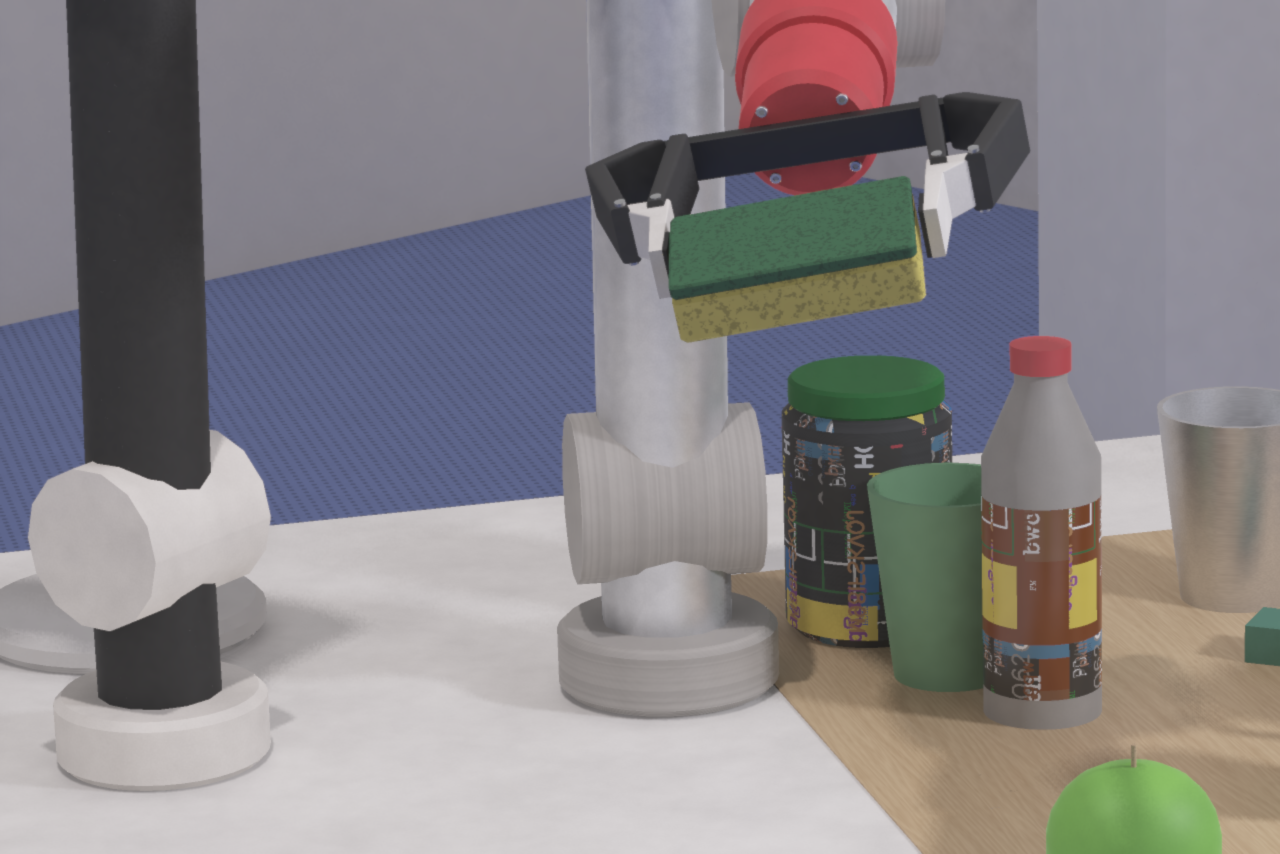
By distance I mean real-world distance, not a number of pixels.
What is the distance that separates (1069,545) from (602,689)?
248 mm

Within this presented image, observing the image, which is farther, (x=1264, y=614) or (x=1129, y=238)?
(x=1129, y=238)

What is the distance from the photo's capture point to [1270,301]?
471.7 centimetres

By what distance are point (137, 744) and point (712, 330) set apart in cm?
51.3

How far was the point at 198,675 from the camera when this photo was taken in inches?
83.95

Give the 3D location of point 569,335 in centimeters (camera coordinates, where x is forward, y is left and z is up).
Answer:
(554.5, 8.9, 11.6)

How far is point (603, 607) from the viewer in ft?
7.329

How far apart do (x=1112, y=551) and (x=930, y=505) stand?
28.5cm

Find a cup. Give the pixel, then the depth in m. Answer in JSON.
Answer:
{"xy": [1224, 495], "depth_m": 2.306}

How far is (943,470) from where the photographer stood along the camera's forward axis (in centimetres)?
225.8

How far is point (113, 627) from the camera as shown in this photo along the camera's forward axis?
82.83 inches

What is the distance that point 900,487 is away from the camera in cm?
225.1

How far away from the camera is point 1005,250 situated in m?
5.924

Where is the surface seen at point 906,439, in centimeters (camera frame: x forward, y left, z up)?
(226.0, -13.7, -0.6)

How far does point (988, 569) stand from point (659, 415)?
17.9 centimetres

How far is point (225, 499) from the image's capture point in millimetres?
2121

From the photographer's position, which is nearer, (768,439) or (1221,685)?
(1221,685)

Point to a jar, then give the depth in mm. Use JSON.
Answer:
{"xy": [831, 477], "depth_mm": 2267}

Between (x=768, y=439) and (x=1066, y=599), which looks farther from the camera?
(x=768, y=439)
